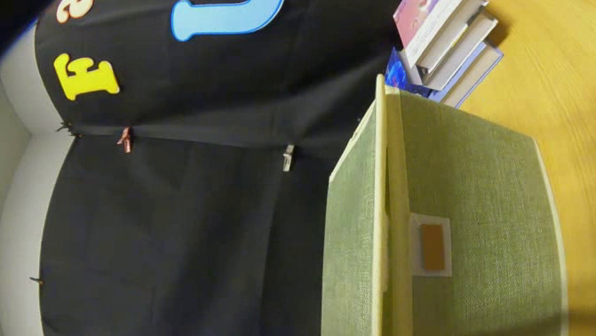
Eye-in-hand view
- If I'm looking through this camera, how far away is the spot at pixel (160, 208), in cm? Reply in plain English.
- The distance from the camera to the spot at pixel (160, 208) is 103.3 cm.
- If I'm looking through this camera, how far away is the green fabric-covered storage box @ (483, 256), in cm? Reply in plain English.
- The distance from the camera to the green fabric-covered storage box @ (483, 256) is 15.6 cm.
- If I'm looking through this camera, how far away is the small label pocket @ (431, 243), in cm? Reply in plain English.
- The distance from the camera to the small label pocket @ (431, 243) is 15.5 cm.
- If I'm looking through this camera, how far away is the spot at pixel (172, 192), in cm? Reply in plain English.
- The distance from the camera to the spot at pixel (172, 192) is 105.8 cm.
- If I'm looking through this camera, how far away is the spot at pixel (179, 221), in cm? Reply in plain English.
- The distance from the camera to the spot at pixel (179, 221) is 101.0 cm.
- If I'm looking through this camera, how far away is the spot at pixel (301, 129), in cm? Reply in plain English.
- The distance from the camera to the spot at pixel (301, 129) is 108.1 cm.
